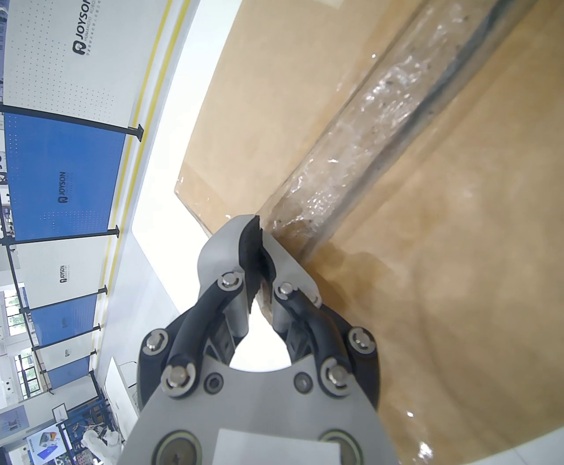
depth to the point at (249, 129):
13.0 cm
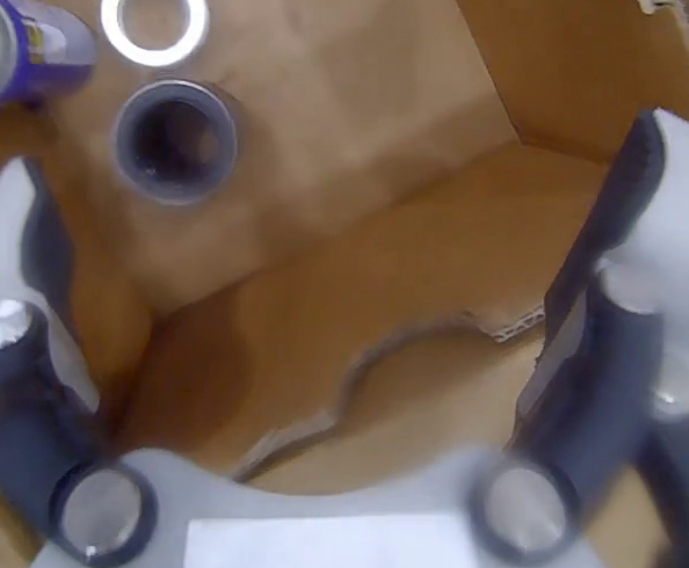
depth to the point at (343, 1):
26.3 cm
